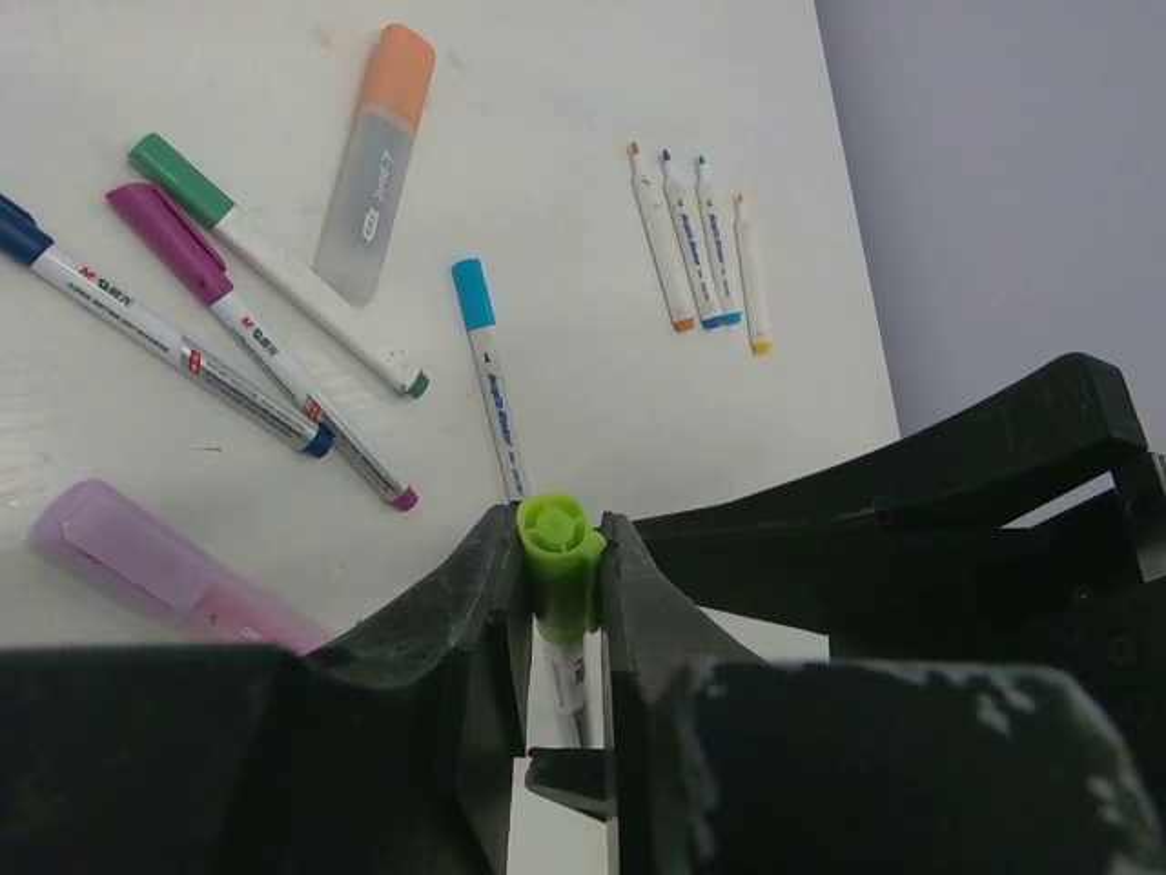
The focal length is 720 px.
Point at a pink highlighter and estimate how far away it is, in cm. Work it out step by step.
Position in the image: (92, 533)
Endpoints: (157, 619), (203, 551)
Size in the image = sqrt((203 - 157)^2 + (619 - 551)^2) = 82 px
True size ≈ 2.3 cm
Distance = focal length * true size / size in the image = 720 * 2.3 / 82 = 20.2 cm
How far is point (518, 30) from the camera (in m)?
0.36
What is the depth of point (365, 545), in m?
0.27
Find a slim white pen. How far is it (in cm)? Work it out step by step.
Position in the image: (682, 205)
Endpoints: (667, 149), (714, 327)
Size in the image = sqrt((714 - 667)^2 + (327 - 149)^2) = 184 px
True size ≈ 11.2 cm
Distance = focal length * true size / size in the image = 720 * 11.2 / 184 = 43.8 cm
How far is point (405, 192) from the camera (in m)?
0.30
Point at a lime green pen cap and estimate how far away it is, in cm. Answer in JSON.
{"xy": [560, 542], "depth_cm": 11.6}
